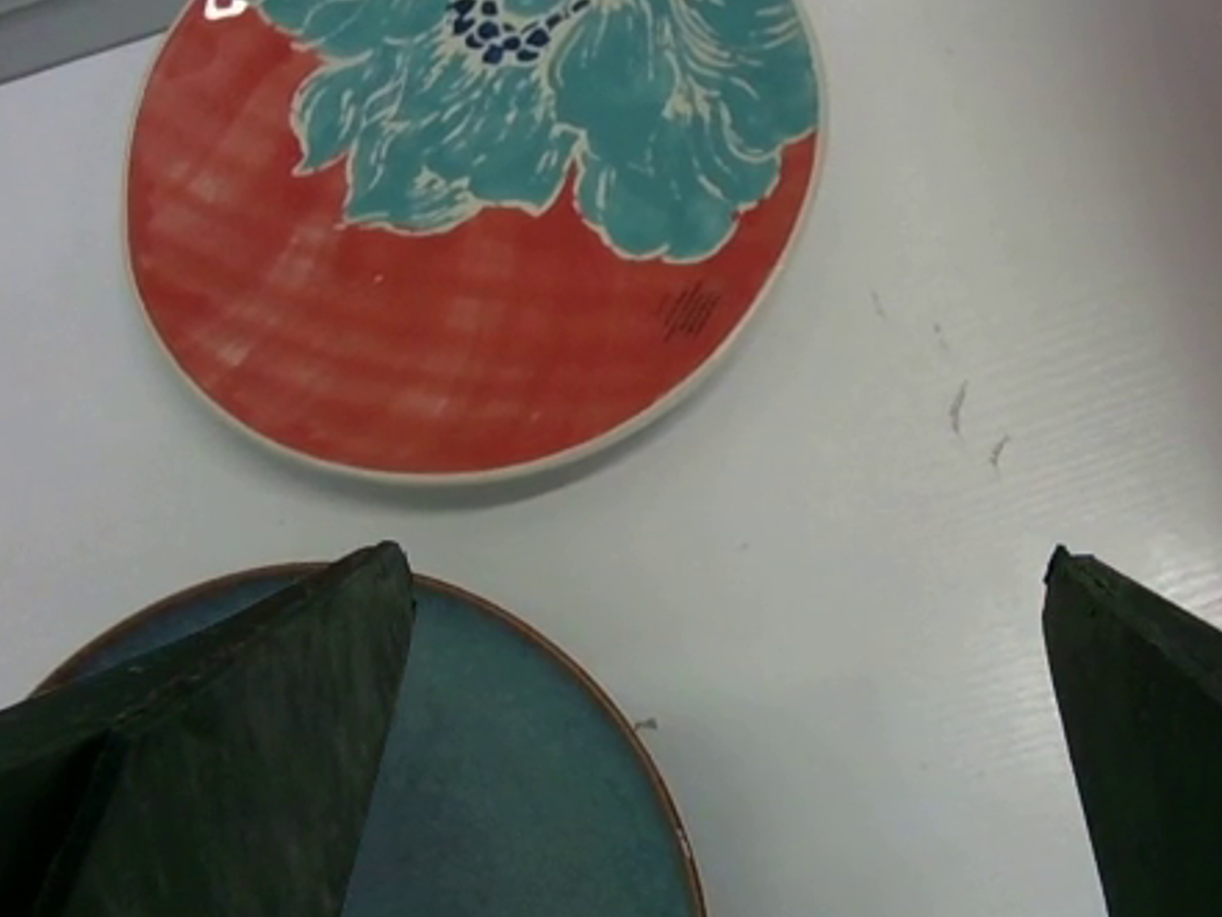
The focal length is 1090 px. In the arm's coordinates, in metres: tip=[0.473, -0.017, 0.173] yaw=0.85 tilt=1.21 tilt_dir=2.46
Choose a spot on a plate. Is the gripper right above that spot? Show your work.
Plate: at (477, 131)
Going straight down, the gripper lands at: (819, 701)
Gap right in the image ≈ -0.101 m
Gap up in the image ≈ 0.176 m
Image right, in the arm's axes = (cos(yaw), sin(yaw)) = (cos(0.85), sin(0.85)) = (0.660, 0.751)
Image up, in the arm's axes = (-sin(yaw), cos(yaw)) = (-0.751, 0.660)
Move = gap right * image right + gap up * image up = -0.101 * (0.660, 0.751) + 0.176 * (-0.751, 0.660) = (-0.199, 0.040) m
New position = tip + move = (0.473, -0.017) + (-0.199, 0.040) = (0.274, 0.023) m
Distance to move = sqrt((-0.199)^2 + 0.040^2) = 0.203 m
Lined up (within 0.02 m)? 0.203 >= 0.02, so no
